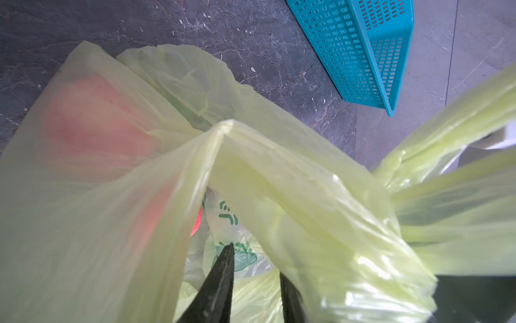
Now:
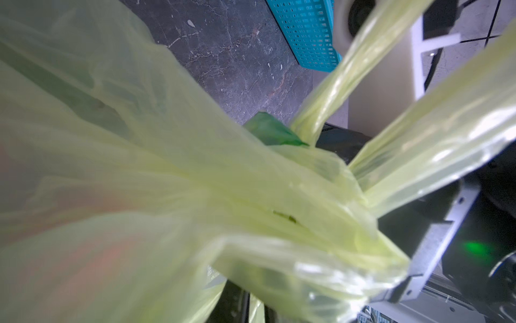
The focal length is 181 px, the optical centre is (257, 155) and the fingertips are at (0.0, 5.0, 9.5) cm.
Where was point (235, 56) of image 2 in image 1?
[283, 92]
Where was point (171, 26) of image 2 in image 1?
[239, 72]
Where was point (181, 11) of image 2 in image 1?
[247, 62]
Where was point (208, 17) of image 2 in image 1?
[266, 64]
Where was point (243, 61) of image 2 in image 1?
[290, 96]
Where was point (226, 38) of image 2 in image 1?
[278, 78]
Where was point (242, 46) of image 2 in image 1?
[290, 84]
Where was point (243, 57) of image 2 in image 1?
[291, 93]
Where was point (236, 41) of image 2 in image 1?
[286, 80]
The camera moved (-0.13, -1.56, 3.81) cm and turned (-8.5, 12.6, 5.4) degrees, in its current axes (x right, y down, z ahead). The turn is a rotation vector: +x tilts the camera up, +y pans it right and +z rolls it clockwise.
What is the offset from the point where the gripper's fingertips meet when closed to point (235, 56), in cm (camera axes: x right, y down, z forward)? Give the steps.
Same point in image 1: (283, 92)
Lens distortion: small
Without the rotation = (283, 92) rotated by (8.5, -12.6, -5.4) degrees = (236, 60)
Disparity in y = 60 - 56 = 4 px, too small to triangulate
Depth by eye ≈ 25.5 cm
Right of the camera ≈ -3.2 cm
Down from the camera ≈ -13.0 cm
Offset = (right, down, depth) - fingertips = (-3.2, -13.0, 25.5) - (0.0, 5.0, 9.5) = (-3.2, -18.0, 16.0) cm
Between the fingers? no
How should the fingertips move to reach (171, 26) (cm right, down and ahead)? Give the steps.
Same point in image 1: (239, 72)
Lens distortion: small, but non-square pixels can throw off triangulation
Depth by eye ≈ 18.0 cm
Right of the camera ≈ -8.6 cm
Down from the camera ≈ -12.0 cm
Offset = (right, down, depth) - fingertips = (-8.6, -12.0, 18.0) - (0.0, 5.0, 9.5) = (-8.6, -17.0, 8.5) cm
Between the fingers? no
